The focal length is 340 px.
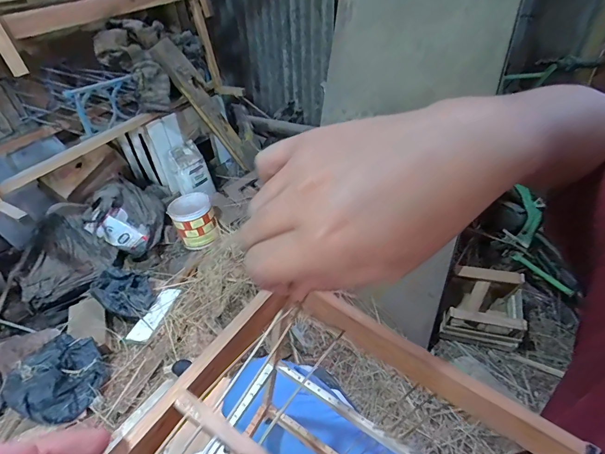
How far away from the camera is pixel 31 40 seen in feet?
4.305

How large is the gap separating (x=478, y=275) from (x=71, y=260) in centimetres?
148.1

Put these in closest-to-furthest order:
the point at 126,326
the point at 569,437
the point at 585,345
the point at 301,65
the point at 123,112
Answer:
the point at 569,437 → the point at 585,345 → the point at 126,326 → the point at 123,112 → the point at 301,65

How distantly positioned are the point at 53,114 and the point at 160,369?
1172 millimetres

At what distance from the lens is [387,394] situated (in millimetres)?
968

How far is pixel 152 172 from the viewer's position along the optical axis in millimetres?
1656

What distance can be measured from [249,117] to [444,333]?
158.7cm

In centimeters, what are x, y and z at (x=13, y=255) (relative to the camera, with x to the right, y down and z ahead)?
(-126.5, 12.3, 150.6)

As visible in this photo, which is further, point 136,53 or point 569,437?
point 136,53

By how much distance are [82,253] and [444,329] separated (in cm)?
136.8

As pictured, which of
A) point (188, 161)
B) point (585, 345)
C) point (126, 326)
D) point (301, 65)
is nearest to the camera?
point (585, 345)

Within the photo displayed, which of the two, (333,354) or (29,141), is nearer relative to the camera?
(333,354)

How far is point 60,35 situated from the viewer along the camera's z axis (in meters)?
1.366

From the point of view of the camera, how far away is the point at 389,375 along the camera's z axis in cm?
99.5

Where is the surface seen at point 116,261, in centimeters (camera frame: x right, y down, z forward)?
(-75.1, 14.0, 139.2)

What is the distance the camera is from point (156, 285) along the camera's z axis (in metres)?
1.308

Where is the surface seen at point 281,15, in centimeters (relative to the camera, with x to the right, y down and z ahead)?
(-11.1, -111.5, 181.7)

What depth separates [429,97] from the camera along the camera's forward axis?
0.950 m

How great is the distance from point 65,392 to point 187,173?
969 mm

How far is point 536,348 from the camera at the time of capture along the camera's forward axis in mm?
1073

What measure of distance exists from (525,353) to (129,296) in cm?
132.6

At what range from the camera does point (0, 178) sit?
1.499 meters

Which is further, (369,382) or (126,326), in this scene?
(126,326)
